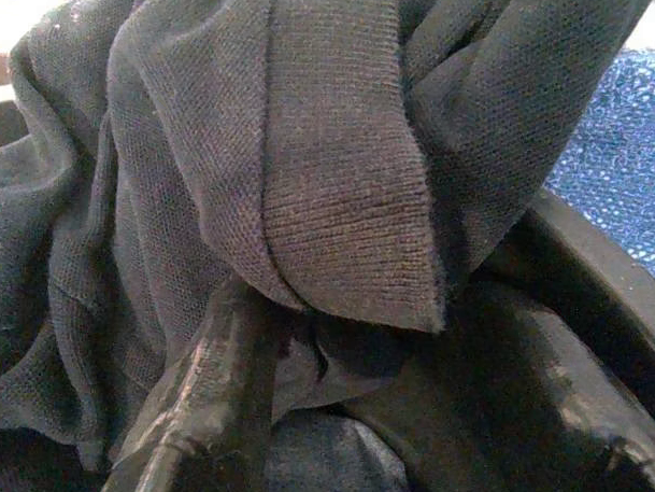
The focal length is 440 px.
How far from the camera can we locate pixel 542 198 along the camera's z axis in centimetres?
7.9

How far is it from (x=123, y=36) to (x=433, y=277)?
0.218 feet

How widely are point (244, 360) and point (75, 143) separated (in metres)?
0.075

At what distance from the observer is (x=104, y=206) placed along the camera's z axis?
0.332ft

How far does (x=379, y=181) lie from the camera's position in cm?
6.4

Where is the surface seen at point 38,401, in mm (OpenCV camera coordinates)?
(-67, 36, 103)

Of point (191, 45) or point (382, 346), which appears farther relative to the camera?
point (382, 346)

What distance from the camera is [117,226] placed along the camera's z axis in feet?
0.335

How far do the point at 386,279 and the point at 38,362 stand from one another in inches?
3.45

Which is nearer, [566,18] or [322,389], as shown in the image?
[566,18]

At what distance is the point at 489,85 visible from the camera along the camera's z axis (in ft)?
0.196

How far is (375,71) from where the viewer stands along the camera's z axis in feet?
0.223

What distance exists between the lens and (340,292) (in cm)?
6.5

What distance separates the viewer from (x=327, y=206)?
2.37 inches

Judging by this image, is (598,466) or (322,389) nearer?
(598,466)

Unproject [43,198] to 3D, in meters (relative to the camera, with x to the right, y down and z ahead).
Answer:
(-0.067, -0.011, 0.104)

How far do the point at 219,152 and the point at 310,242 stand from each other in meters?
0.019

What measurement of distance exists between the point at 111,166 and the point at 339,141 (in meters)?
0.062

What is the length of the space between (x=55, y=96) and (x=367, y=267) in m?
0.092

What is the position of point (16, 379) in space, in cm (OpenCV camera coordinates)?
(-7.1, 3.0, 10.1)

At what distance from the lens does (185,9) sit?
72 millimetres
